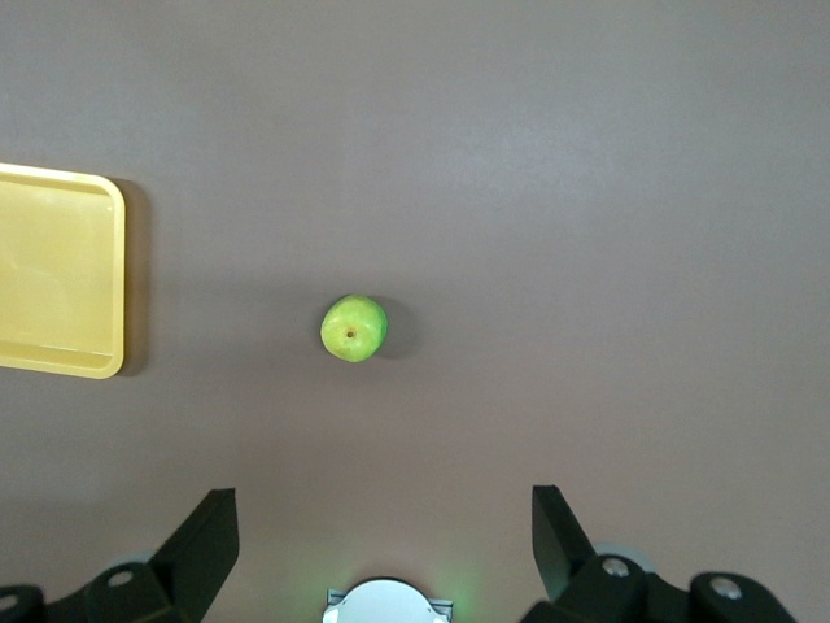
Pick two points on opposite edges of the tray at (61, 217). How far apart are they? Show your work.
Physical size ≈ 26.2 cm
Edges: (62, 171), (62, 373)
Size in the image = 373 - 171 = 202 px
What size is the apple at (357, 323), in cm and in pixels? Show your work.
Physical size ≈ 8.2 cm
Edges: (336, 356), (373, 300)
Size in the image = √((373 - 336)² + (356 - 300)²) = 67 px
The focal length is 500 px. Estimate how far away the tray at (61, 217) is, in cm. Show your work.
Depth = focal length · physical size / size in the image = 500 · 26.2 / 202 = 64.9 cm
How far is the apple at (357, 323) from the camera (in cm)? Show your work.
Depth = focal length · physical size / size in the image = 500 · 8.2 / 67 = 61.2 cm
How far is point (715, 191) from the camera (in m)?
0.604
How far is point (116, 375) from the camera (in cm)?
69.3
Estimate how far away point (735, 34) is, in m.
0.568
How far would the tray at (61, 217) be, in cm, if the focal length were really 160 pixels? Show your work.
Depth = focal length · physical size / size in the image = 160 · 26.2 / 202 = 20.8 cm
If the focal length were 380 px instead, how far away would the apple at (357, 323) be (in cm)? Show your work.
Depth = focal length · physical size / size in the image = 380 · 8.2 / 67 = 46.5 cm
